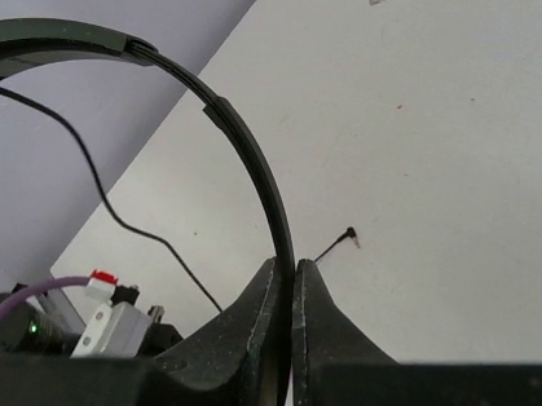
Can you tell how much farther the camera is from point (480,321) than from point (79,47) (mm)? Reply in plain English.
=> 329 mm more distance.
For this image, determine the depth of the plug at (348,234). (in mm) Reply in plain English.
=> 584 mm.
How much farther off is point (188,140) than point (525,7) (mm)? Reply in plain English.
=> Point (188,140) is farther by 256 mm.
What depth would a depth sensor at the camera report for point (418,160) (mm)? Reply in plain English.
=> Point (418,160) sits about 578 mm away.
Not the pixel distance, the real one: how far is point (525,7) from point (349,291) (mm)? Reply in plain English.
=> Around 405 mm.
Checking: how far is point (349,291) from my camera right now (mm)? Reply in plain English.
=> Roughly 550 mm.
